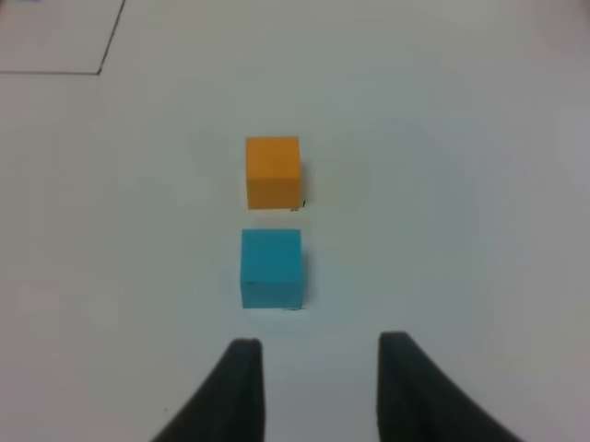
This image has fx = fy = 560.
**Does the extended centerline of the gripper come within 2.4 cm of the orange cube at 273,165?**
No

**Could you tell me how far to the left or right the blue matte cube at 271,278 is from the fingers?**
Roughly 12 mm left for the blue matte cube at 271,278.

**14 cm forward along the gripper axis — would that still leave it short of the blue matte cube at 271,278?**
Yes

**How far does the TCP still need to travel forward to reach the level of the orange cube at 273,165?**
That'd be 300 mm.

